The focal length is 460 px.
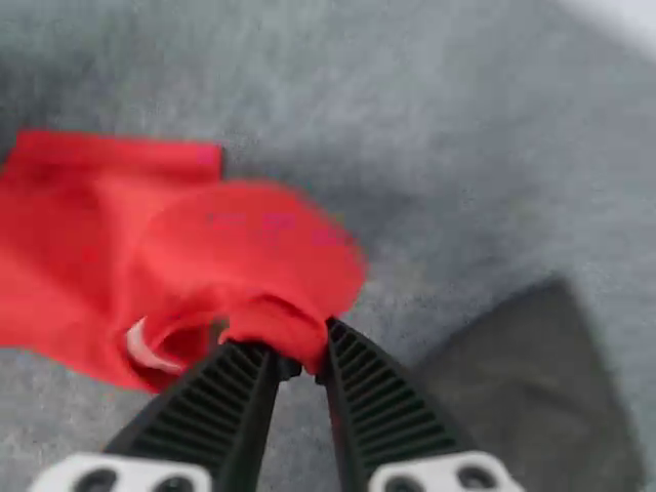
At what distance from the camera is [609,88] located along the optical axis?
1.156ft

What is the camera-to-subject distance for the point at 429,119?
1.036ft

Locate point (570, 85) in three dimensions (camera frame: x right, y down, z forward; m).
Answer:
(0.172, -0.119, 0.344)

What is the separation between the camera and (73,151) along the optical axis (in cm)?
25.0

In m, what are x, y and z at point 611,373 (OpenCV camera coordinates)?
(0.201, 0.094, 0.342)

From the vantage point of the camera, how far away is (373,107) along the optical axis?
0.307m

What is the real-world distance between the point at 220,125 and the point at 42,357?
166mm

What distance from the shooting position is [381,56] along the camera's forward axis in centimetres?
31.0

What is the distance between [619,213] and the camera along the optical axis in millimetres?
348

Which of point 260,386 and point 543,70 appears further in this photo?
point 543,70

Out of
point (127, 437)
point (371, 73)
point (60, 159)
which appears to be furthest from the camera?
point (371, 73)

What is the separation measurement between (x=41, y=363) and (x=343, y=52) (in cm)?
26.0

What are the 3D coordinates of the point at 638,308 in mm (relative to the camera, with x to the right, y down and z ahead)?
(225, 46, 349)

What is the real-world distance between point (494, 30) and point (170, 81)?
0.740 feet

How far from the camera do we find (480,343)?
11.83 inches

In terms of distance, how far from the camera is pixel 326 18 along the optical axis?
0.302m

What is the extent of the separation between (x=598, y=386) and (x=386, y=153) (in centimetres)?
21.0

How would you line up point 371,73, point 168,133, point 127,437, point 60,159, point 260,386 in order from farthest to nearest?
point 371,73
point 168,133
point 60,159
point 260,386
point 127,437

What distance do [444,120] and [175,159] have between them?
0.585ft

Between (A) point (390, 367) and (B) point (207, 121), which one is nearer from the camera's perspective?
(A) point (390, 367)

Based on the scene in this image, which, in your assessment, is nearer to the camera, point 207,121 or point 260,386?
point 260,386

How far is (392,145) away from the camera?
12.15 inches

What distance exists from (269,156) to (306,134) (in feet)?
0.093
